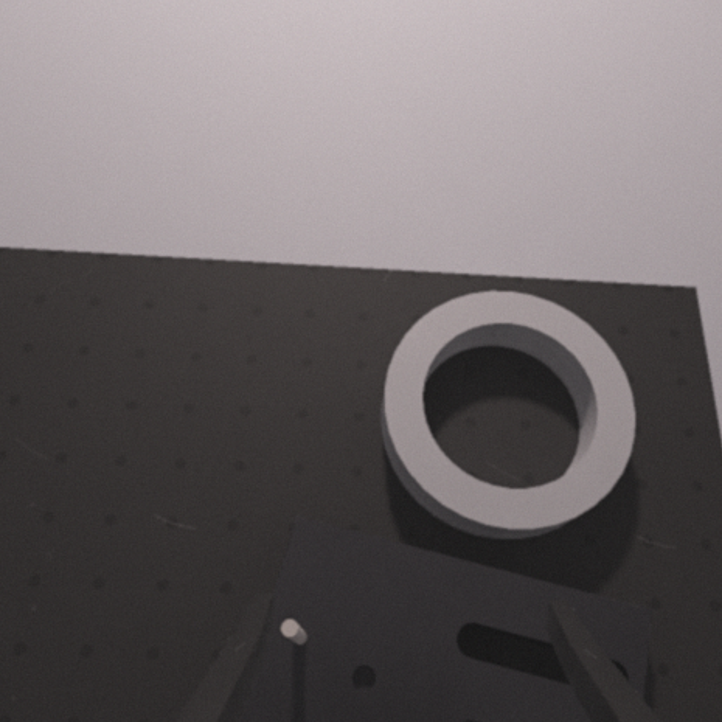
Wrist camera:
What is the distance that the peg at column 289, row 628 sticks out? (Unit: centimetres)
6.6
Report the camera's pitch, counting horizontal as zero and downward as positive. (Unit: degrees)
66
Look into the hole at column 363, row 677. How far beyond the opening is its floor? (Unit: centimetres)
0.5
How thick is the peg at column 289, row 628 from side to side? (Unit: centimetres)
0.5
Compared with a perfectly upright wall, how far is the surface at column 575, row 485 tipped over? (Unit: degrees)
90
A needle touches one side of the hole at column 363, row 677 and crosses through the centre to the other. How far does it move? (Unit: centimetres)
0.9
